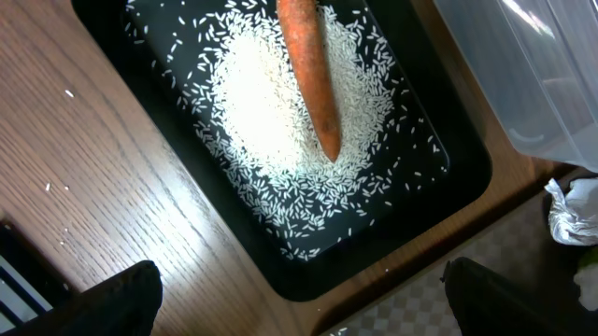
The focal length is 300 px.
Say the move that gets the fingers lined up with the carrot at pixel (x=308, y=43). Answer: right by 0.01 m; up by 0.06 m
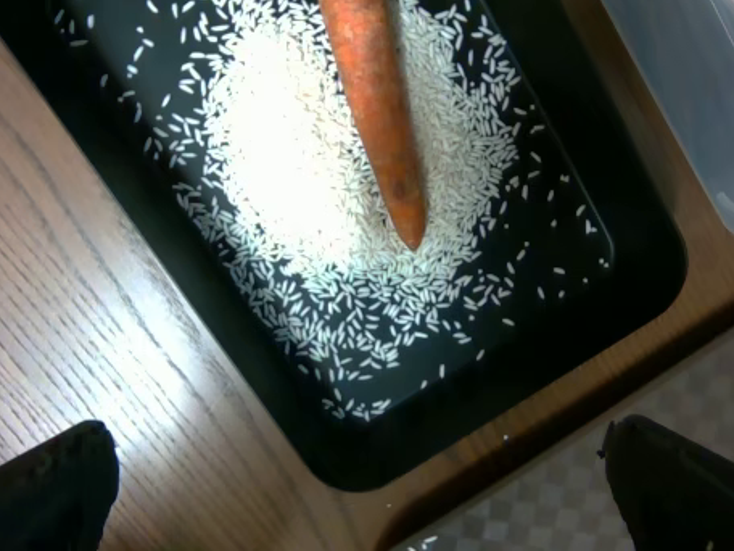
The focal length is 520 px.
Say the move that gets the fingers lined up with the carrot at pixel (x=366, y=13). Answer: right by 0.00 m; up by 0.07 m
